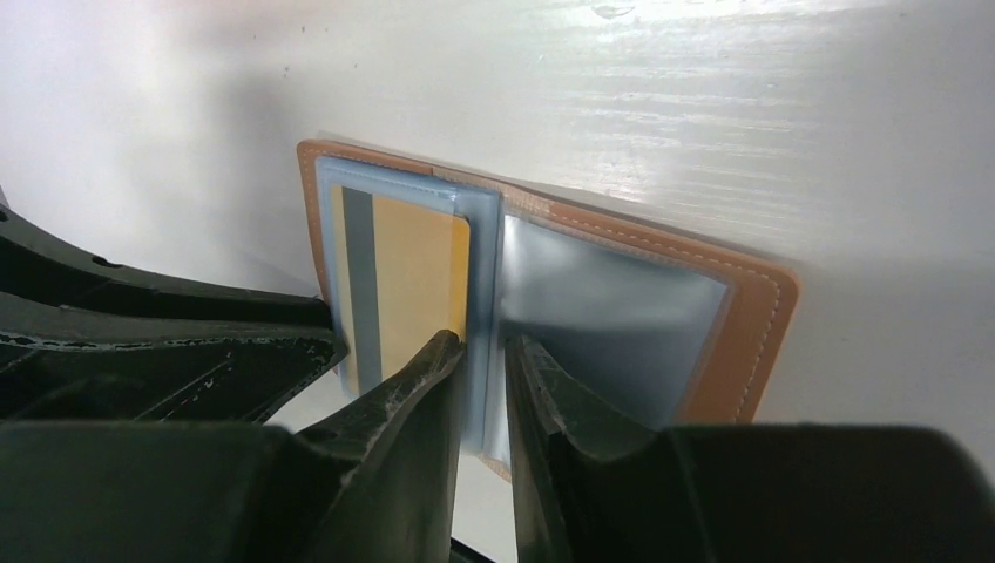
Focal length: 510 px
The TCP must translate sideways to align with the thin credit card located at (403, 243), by 1.0 in left.
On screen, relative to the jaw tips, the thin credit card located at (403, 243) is higher.
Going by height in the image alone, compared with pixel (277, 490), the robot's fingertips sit higher.
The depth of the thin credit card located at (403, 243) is 6.2 in.
